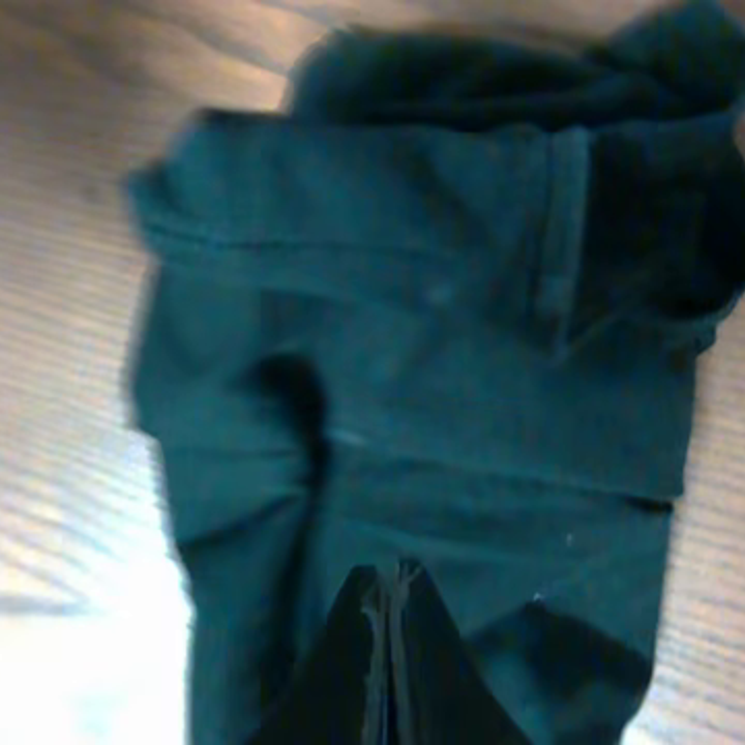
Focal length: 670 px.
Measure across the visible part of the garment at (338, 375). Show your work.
True span ~ 17.1 cm
Edge pixels: (131, 378), (694, 372)
Apparent span = sqrt((694 - 131)**2 + (378 - 372)**2) = 563 px
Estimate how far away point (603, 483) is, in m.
0.185
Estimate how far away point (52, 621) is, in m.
0.245
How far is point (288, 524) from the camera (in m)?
0.211
